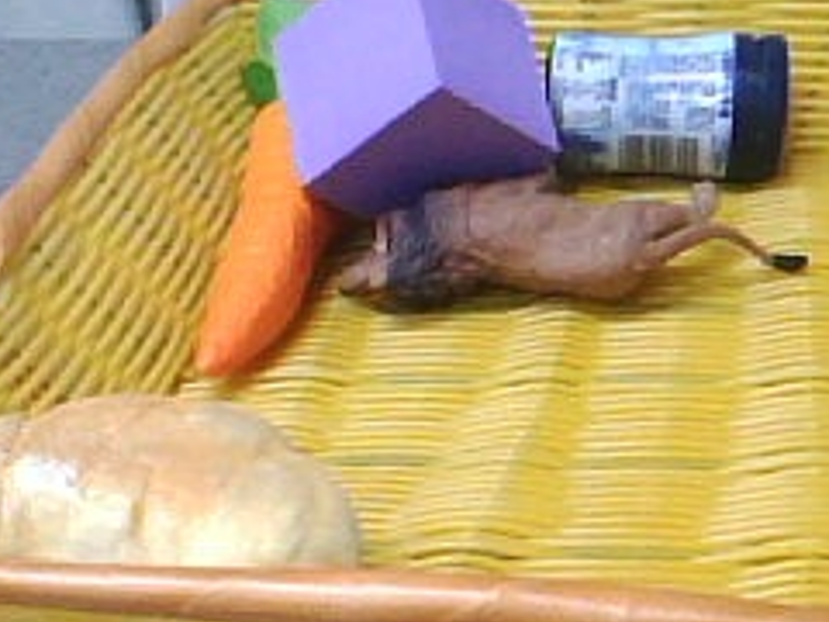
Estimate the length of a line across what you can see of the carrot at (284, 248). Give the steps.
Actual span ≈ 2.7 cm
Edges: (231, 235), (317, 257)
Apparent span = √((317 - 231)² + (257 - 235)²) = 89 px
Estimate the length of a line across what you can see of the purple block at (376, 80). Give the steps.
Actual span ≈ 7.9 cm
Edges: (289, 104), (530, 39)
Apparent span = √((530 - 289)² + (104 - 39)²) = 250 px
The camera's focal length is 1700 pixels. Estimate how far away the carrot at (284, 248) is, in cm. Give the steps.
Distance from the camera = focal length · actual span / apparent span = 1700 · 2.7 / 89 = 51.6 cm
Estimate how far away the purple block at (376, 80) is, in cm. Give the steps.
Distance from the camera = focal length · actual span / apparent span = 1700 · 7.9 / 250 = 53.7 cm
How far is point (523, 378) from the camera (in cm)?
47.7
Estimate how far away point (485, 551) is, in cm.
40.3
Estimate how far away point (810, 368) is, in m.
0.471
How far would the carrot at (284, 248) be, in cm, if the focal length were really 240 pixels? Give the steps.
Distance from the camera = focal length · actual span / apparent span = 240 · 2.7 / 89 = 7.3 cm
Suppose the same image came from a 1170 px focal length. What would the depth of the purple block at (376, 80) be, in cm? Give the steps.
Distance from the camera = focal length · actual span / apparent span = 1170 · 7.9 / 250 = 37.0 cm
